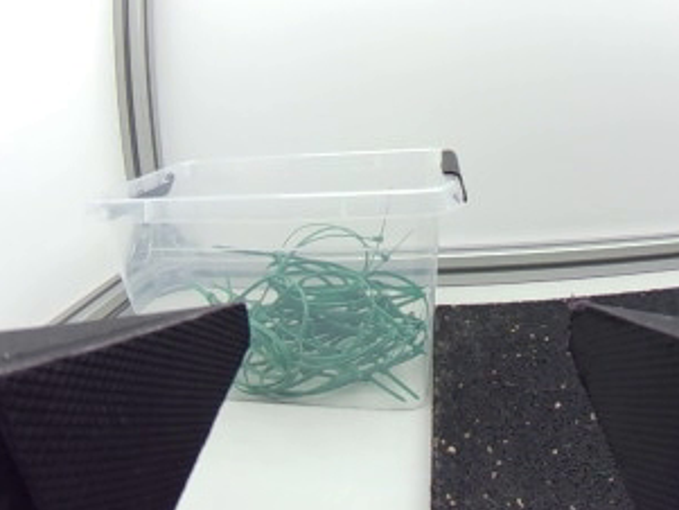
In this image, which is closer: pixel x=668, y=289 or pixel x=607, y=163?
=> Going with pixel x=668, y=289.
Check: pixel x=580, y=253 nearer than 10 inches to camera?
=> no
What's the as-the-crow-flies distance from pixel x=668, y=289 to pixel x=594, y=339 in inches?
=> About 19.1 inches.
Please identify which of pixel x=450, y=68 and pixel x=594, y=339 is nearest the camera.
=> Pixel x=594, y=339 is in front.
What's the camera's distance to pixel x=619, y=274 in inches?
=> Depth: 22.0 inches.
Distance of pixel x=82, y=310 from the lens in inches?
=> 20.2 inches or so.
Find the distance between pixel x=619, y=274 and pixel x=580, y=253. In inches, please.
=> Close to 2.3 inches.
